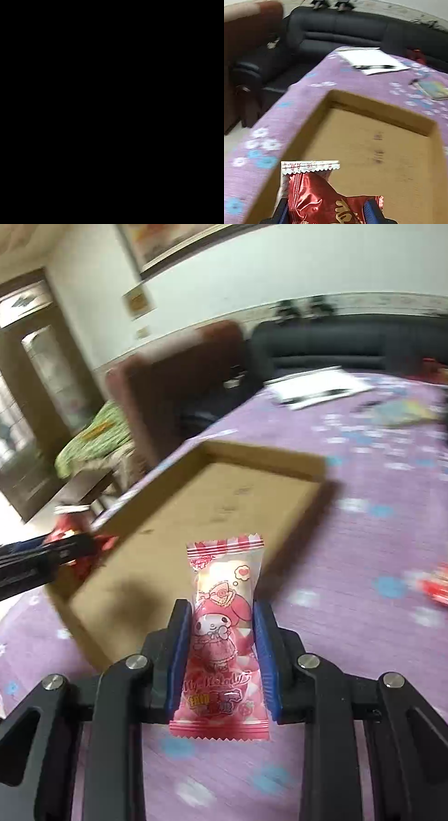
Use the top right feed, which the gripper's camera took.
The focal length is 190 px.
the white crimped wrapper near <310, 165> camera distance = 114 mm
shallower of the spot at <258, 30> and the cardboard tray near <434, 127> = The cardboard tray near <434, 127>
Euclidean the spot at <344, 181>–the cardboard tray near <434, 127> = 194 mm
